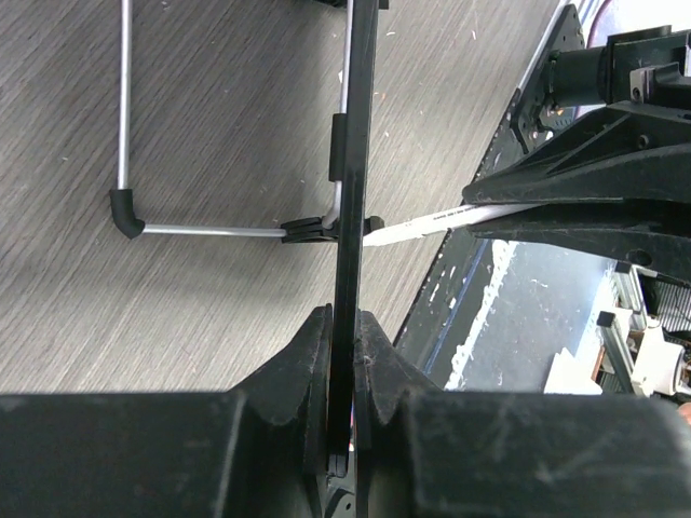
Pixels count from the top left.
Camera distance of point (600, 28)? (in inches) The distance from the camera to point (600, 28) is 26.1 in.
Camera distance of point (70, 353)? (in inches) The distance from the camera to point (70, 353) is 9.2 in.
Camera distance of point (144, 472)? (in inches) The distance from the camera to point (144, 472) is 1.2 in.
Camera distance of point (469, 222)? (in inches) The distance from the camera to point (469, 222) is 9.4 in.
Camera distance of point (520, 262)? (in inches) The distance from the camera to point (520, 262) is 22.9 in.
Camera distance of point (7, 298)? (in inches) The distance from the camera to point (7, 298) is 8.3 in.
